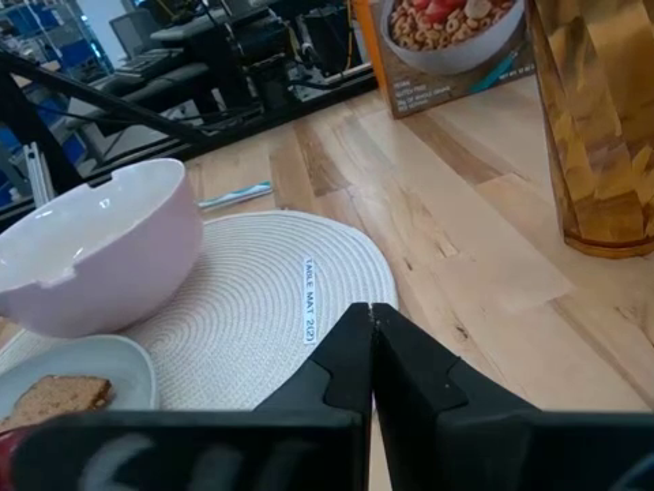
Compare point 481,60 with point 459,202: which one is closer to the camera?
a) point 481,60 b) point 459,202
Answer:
b
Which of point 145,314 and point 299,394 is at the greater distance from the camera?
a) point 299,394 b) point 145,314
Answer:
b
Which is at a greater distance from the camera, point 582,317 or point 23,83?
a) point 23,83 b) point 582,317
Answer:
a
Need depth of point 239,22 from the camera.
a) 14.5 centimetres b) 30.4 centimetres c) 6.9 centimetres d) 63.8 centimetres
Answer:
d
